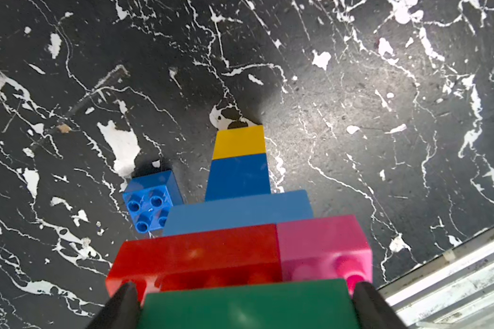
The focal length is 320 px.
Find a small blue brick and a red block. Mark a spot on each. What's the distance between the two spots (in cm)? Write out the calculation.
Small blue brick: at (150, 195), depth ≈ 20.9 cm
Red block: at (233, 256), depth ≈ 11.2 cm
Offset in the image plane ≈ 5.8 cm
Depth offset = 20.9 - 11.2 = 9.7 cm
Total distance = √(offset in the image plane² + depth offset²) = √(5.8² + 9.7²) = 11.3 cm
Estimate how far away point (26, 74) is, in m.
0.203
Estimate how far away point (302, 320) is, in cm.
8.5
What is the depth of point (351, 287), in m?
0.105
